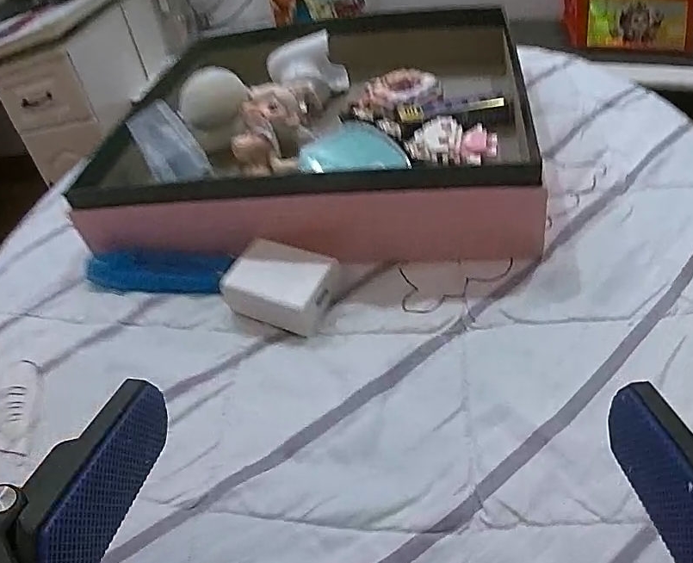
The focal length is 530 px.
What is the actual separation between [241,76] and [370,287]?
0.923ft

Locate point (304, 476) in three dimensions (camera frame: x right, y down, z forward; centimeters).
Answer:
(-1.8, 8.0, 20.7)

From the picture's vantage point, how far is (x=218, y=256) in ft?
0.979

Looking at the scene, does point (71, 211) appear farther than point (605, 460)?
Yes

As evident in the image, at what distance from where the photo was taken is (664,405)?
3.55 inches

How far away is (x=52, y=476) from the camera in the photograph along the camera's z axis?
0.249 ft

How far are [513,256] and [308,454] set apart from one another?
0.142 m

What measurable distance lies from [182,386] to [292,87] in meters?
0.221

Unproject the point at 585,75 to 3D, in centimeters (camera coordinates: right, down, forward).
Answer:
(19.5, -16.7, 37.9)

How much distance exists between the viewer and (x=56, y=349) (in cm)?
27.8

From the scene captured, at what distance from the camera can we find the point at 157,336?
0.898 feet

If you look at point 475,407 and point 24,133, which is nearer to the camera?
point 475,407

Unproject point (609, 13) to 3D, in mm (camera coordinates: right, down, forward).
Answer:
(590, -598, 978)

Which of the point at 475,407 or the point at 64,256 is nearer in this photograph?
the point at 475,407

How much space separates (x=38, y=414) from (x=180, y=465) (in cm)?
9.9

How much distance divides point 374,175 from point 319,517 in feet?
0.502

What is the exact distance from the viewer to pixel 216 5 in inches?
53.75

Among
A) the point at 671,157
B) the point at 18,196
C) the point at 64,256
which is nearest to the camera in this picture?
the point at 671,157

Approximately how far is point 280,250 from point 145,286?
89 millimetres

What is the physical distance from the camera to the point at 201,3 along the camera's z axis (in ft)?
4.484

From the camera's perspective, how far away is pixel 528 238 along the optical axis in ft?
0.838

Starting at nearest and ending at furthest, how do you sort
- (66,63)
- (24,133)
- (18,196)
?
(66,63), (24,133), (18,196)

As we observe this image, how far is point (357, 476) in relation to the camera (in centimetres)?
20.2
